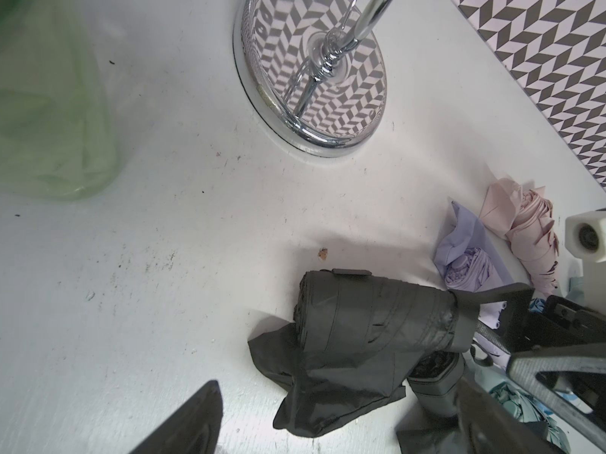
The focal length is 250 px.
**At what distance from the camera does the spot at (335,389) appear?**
About 8.2 inches

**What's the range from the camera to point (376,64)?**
About 10.8 inches

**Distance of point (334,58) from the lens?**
About 8.7 inches

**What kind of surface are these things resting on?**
A scuffed white tabletop

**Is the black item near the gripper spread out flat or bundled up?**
It is bundled up, with some loose material hanging out at one end.

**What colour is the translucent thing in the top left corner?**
It is green.

